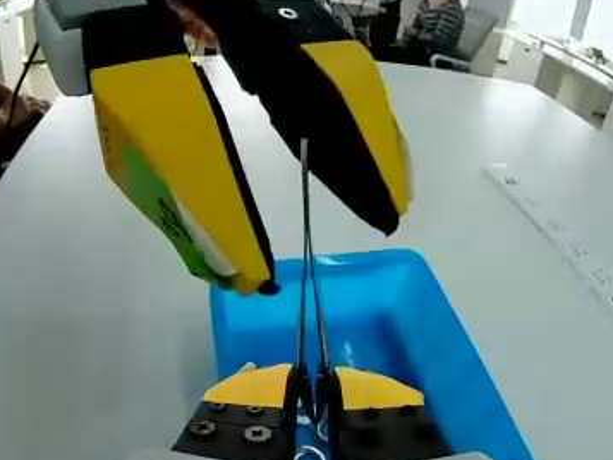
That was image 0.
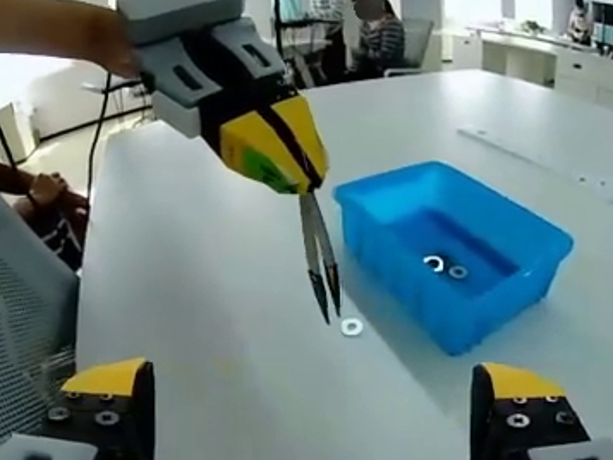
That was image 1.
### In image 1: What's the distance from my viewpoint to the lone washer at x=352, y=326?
The lone washer at x=352, y=326 has a depth from the camera of 24.3 centimeters.

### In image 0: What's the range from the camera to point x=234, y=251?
The z-distance from the camera to point x=234, y=251 is 6.6 centimeters.

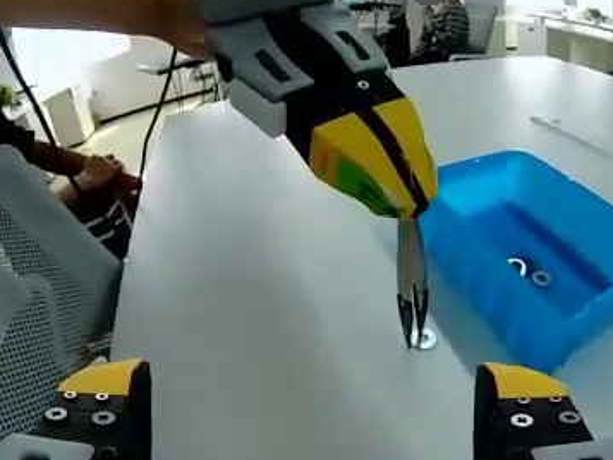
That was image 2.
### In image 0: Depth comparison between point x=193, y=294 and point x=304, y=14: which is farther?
Comparing point x=304, y=14 and point x=193, y=294, the more distant object is point x=193, y=294.

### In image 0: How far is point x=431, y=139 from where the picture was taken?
The camera sees point x=431, y=139 at a depth of 45.7 centimeters.

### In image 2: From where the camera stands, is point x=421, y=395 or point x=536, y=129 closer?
Comparing how far point x=421, y=395 and point x=536, y=129 are from the camera, the nearer is point x=421, y=395.

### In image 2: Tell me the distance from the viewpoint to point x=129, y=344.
The distance between the lens and point x=129, y=344 is 22.7 centimeters.

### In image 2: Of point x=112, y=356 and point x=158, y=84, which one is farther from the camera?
Ranking point x=158, y=84 and point x=112, y=356 by depth, the farther comes out as point x=158, y=84.

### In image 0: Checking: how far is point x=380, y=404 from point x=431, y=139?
The vector from point x=380, y=404 to point x=431, y=139 has a length of 43.2 centimeters.

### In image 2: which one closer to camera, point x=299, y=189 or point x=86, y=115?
Measured from the camera, the closer of point x=299, y=189 and point x=86, y=115 is point x=299, y=189.

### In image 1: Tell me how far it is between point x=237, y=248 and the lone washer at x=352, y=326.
The vector from point x=237, y=248 to the lone washer at x=352, y=326 has a length of 13.9 centimeters.

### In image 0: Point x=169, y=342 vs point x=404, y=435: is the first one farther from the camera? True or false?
True.

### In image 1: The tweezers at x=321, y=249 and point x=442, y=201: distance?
A string stretched from the tweezers at x=321, y=249 to point x=442, y=201 would measure 20.3 centimeters.

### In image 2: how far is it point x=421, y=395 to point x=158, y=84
The direct distance between point x=421, y=395 and point x=158, y=84 works out to 447.5 centimeters.

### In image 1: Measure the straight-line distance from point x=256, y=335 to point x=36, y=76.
The estimated distance from point x=36, y=76 to point x=256, y=335 is 466.7 centimeters.

